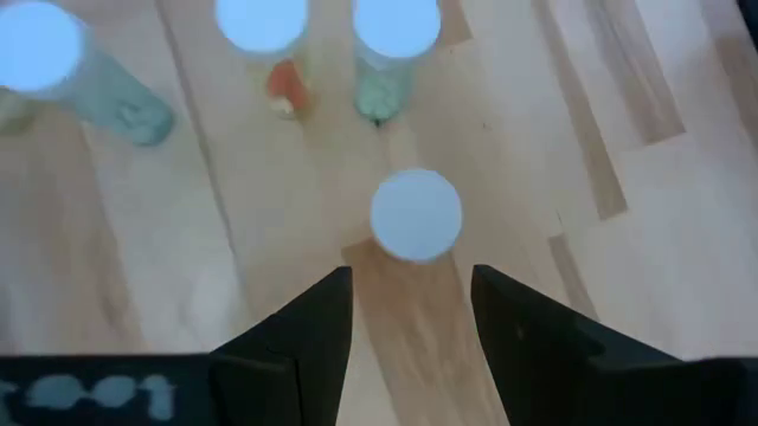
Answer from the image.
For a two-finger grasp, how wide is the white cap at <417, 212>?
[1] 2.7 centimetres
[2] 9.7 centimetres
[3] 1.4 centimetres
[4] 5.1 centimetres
[1] 2.7 centimetres

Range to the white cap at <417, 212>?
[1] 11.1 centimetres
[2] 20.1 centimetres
[1] 11.1 centimetres

